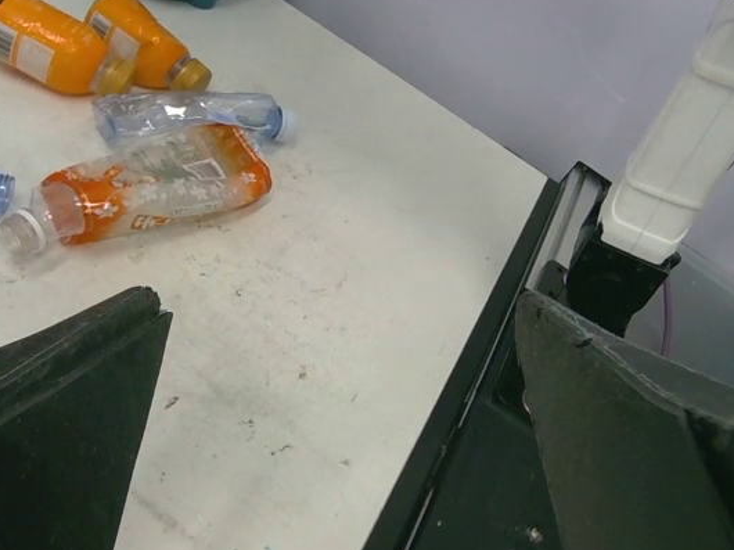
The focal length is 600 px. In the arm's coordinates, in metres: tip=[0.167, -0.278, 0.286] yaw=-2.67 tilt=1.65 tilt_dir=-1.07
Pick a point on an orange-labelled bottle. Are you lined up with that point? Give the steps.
Orange-labelled bottle: pixel (194, 173)
Going straight down, the gripper lands: below the image
Offset right in the image ≈ -0.047 m
Offset up in the image ≈ 0.275 m
Image right, in the arm's axes = (cos(yaw), sin(yaw)) = (cos(-2.67), sin(-2.67)) = (-0.891, -0.454)
Image up, in the arm's axes = (-sin(yaw), cos(yaw)) = (0.454, -0.891)
Move = offset right · image right + offset up · image up = -0.047 · (-0.891, -0.454) + 0.275 · (0.454, -0.891) = (0.167, -0.224) m
New position = tip + move = (0.167, -0.278) + (0.167, -0.224) = (0.334, -0.502) m
Distance to move = √(0.167² + (-0.224)²) = 0.279 m
Lined up (within 0.02 m)? 0.279 ≥ 0.02, so no
